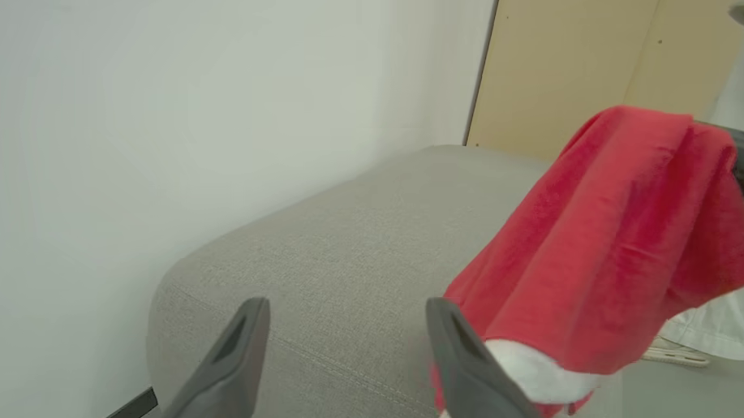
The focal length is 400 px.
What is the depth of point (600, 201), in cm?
18.3
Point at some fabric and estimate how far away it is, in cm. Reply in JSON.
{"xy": [361, 251], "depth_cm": 50.1}
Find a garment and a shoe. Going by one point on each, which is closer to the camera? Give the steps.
Garment: at (592, 267), depth ≈ 17.4 cm
Shoe: at (664, 351), depth ≈ 92.2 cm
Comparison: 17.4 < 92.2
Closer to the camera: garment
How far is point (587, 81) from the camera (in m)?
1.32
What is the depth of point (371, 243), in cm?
52.0
